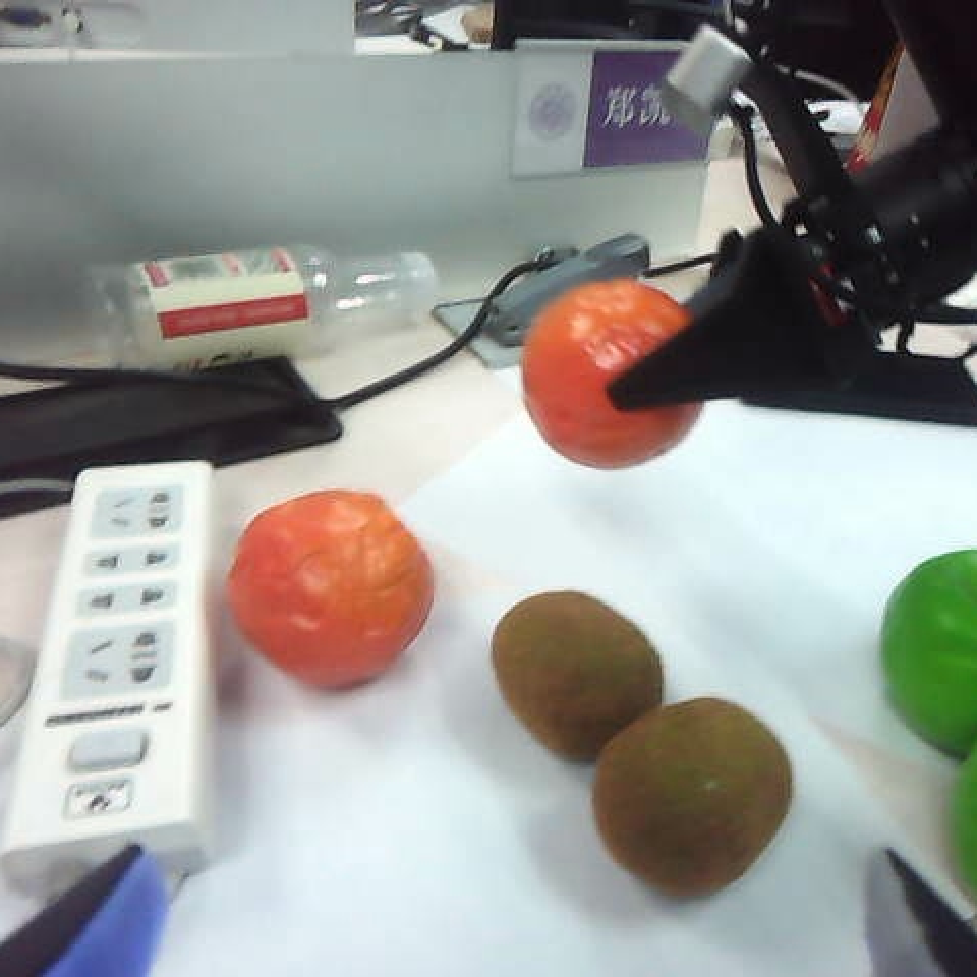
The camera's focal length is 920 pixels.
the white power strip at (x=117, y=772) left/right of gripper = left
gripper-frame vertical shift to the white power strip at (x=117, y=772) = down by 13.6 centimetres
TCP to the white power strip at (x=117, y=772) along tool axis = 14.3 centimetres
